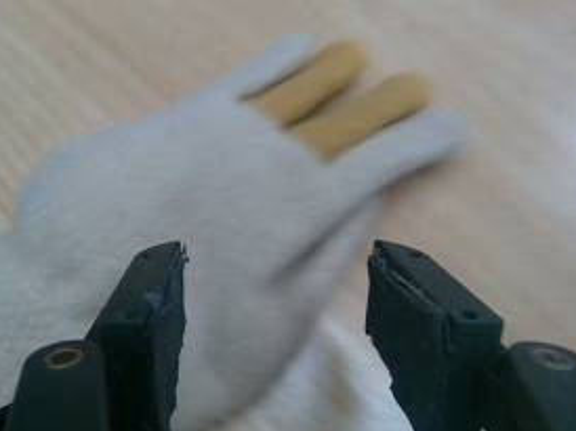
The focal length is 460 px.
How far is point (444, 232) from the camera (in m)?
0.149
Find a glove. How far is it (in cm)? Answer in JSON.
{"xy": [215, 175], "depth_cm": 13.5}
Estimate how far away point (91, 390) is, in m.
0.061
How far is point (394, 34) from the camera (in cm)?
19.5
